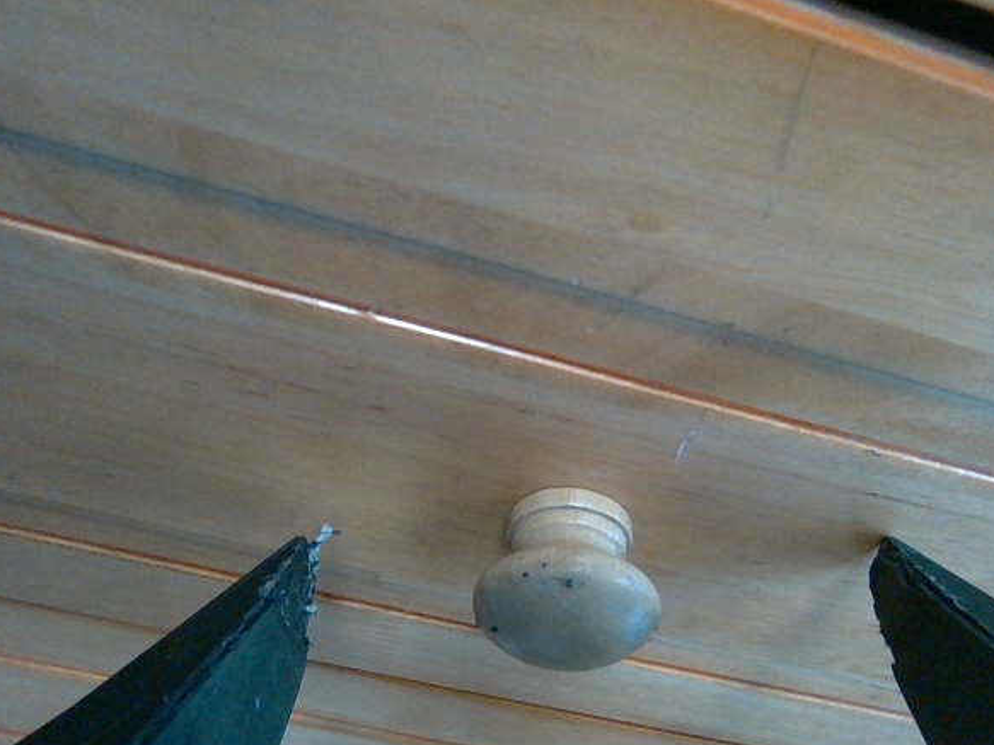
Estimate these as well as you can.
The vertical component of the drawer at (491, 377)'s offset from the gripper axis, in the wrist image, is 1 inch up.
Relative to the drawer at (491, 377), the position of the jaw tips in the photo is lower.
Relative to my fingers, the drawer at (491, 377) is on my left.
